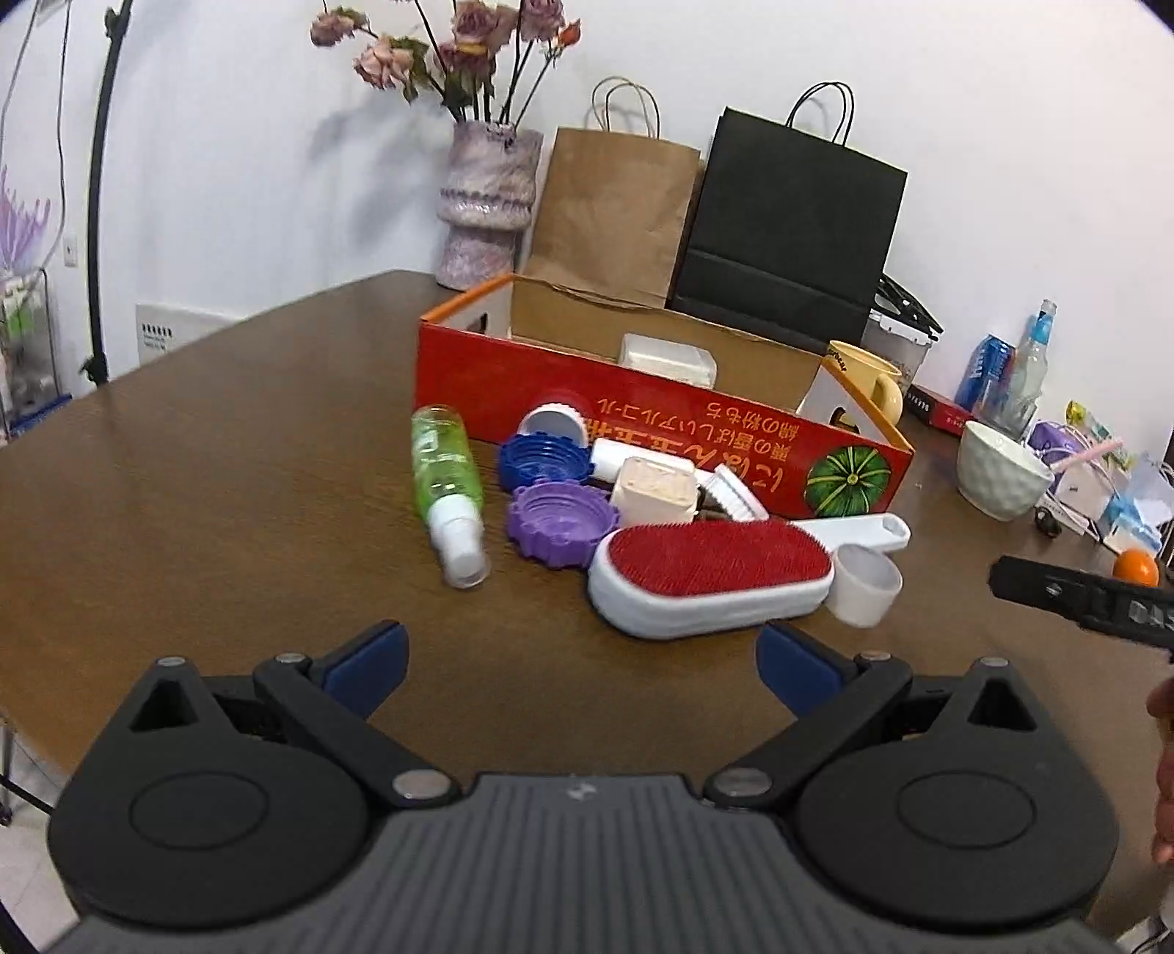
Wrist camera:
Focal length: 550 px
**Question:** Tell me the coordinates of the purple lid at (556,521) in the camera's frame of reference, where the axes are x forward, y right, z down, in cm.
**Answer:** (25.5, -1.3, 1.4)

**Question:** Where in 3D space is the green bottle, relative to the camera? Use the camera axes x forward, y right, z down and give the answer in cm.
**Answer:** (25.6, -6.6, -0.5)

